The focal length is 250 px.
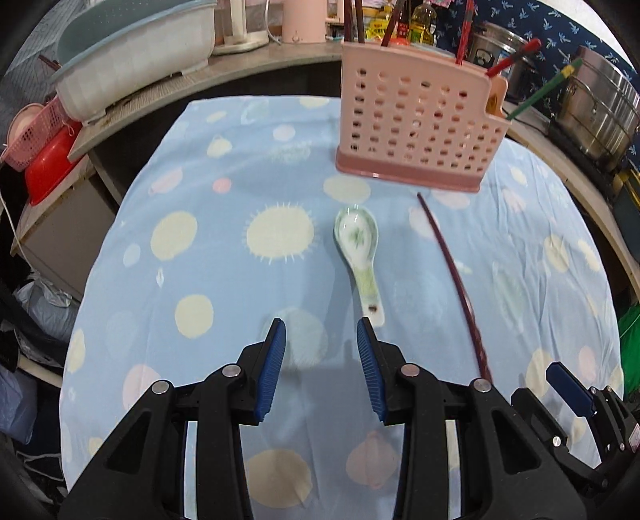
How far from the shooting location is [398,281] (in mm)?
192

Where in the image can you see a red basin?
(48, 164)

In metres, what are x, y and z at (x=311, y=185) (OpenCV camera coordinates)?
(-0.009, -0.078, 0.249)

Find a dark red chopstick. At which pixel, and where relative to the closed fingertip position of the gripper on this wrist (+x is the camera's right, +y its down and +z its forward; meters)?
[452,272], offset (0.117, -0.023, 0.065)

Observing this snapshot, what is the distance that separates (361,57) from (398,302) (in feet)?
0.674

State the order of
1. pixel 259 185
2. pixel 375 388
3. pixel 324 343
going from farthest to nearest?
pixel 259 185 > pixel 324 343 > pixel 375 388

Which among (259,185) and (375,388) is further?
(259,185)

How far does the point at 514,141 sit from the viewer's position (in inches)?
14.45

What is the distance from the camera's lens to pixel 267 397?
75 millimetres

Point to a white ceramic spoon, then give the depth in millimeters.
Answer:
[360,252], 203 millimeters

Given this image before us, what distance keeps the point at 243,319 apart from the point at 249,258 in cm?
5.4

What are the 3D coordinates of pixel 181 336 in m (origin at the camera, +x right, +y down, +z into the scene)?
(-0.107, 0.059, 0.161)

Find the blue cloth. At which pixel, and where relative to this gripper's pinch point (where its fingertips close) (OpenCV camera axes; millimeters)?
[224,280], offset (-78, -18, 58)

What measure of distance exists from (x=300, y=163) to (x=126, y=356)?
0.872 feet

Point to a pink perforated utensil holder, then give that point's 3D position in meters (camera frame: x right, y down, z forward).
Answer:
(416, 120), at (0.092, -0.133, 0.196)

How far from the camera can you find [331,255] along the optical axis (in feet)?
0.671

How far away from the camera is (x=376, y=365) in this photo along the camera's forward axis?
0.084m

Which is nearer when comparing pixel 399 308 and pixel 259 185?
pixel 399 308

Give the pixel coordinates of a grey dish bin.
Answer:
(132, 52)

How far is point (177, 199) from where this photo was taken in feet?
0.760

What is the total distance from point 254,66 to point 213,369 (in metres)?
0.517

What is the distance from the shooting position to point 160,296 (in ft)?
0.579

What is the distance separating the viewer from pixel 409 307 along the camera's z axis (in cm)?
18.0
